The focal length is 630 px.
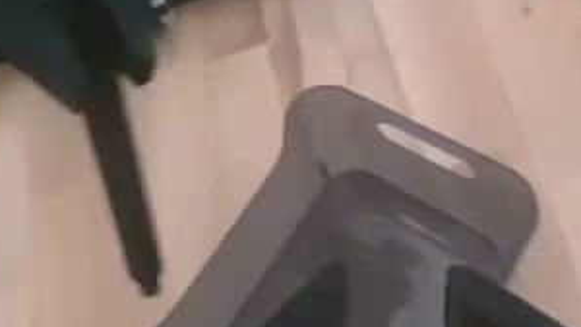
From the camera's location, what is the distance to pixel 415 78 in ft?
1.353

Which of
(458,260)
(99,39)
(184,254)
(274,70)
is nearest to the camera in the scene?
(99,39)

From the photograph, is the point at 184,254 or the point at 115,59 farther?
the point at 184,254

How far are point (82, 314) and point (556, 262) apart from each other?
0.291 meters

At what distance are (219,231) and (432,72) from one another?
0.173m

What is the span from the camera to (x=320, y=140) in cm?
36.3

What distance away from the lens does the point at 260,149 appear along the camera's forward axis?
1.377 ft

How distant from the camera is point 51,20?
129 mm

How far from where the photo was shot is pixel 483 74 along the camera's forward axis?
0.401m

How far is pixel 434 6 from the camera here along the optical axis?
0.432 metres

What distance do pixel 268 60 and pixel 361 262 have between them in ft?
0.538

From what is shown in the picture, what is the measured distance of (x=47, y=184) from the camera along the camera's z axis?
0.454m

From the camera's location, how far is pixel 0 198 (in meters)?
0.460

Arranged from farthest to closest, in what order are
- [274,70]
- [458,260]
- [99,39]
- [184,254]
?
[274,70]
[184,254]
[458,260]
[99,39]

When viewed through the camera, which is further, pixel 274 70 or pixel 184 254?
pixel 274 70

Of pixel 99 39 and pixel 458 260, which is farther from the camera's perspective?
pixel 458 260

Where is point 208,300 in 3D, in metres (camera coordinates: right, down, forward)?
(-0.045, 0.076, 0.347)

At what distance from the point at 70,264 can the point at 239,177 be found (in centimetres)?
12.5

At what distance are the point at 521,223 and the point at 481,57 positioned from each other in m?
0.165

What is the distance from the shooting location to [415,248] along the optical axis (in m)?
0.363

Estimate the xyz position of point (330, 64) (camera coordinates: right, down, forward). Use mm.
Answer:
(28, -67, 434)

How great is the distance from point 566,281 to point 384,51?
19.2 centimetres

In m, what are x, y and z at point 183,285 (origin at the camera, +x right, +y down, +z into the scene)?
(-0.066, 0.076, 0.393)
